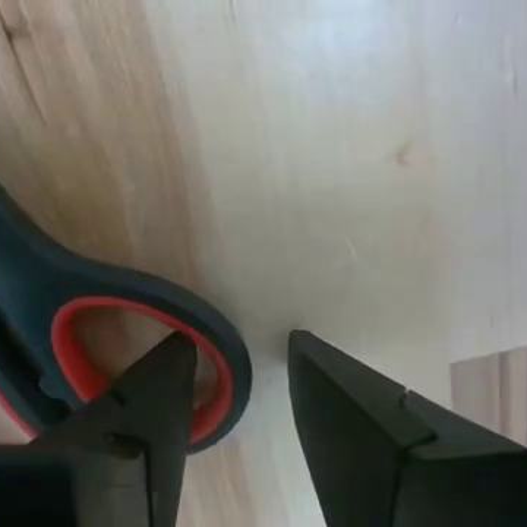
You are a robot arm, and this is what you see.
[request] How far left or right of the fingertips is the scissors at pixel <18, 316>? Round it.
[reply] Something like 5 cm left.
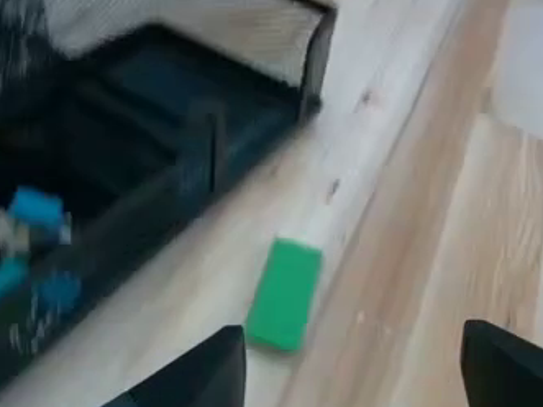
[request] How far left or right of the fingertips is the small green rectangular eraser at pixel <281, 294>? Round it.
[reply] Something like 2 cm left.
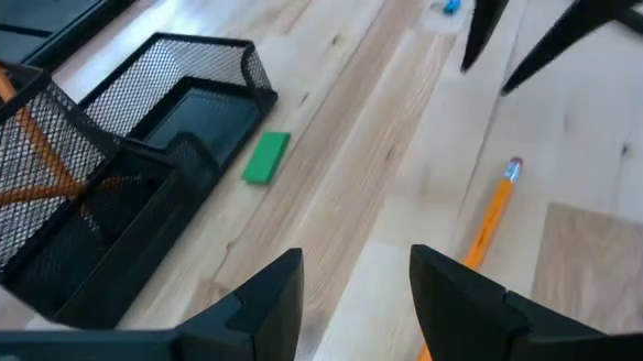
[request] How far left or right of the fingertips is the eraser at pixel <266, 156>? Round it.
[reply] Something like 5 cm left.
